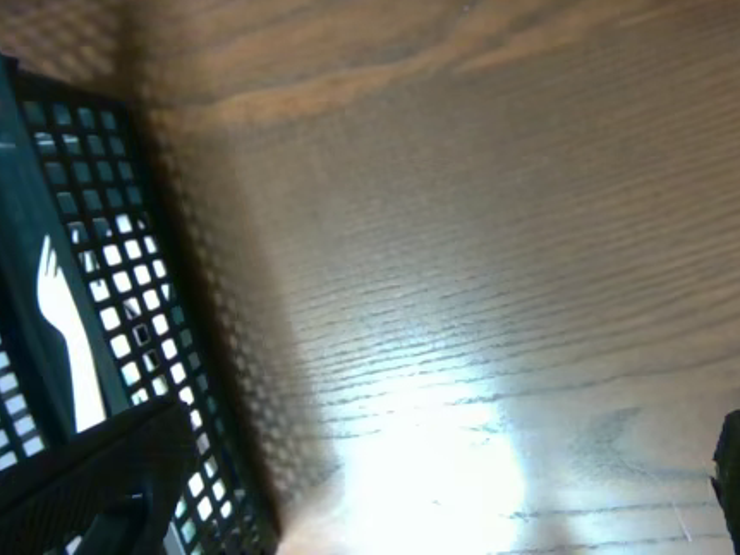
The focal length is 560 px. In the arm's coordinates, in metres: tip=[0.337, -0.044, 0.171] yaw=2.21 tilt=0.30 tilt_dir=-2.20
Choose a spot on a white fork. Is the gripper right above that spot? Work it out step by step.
White fork: pixel (60, 322)
Where the gripper would land: (486, 263)
Offset right in the picture ≈ -0.227 m
Offset up in the picture ≈ -0.036 m
Picture right, in the arm's axes = (cos(yaw), sin(yaw)) = (cos(2.21), sin(2.21)) = (-0.597, 0.803)
Picture up, in the arm's axes = (-sin(yaw), cos(yaw)) = (-0.803, -0.597)
Move = offset right × picture right + offset up × picture up = -0.227 × (-0.597, 0.803) + (-0.036) × (-0.803, -0.597) = (0.164, -0.161) m
New position = tip + move = (0.337, -0.044) + (0.164, -0.161) = (0.501, -0.205) m
Distance to move = √(0.164² + (-0.161)²) = 0.230 m
Lined up (within 0.02 m)? 0.230 ≥ 0.02, so no
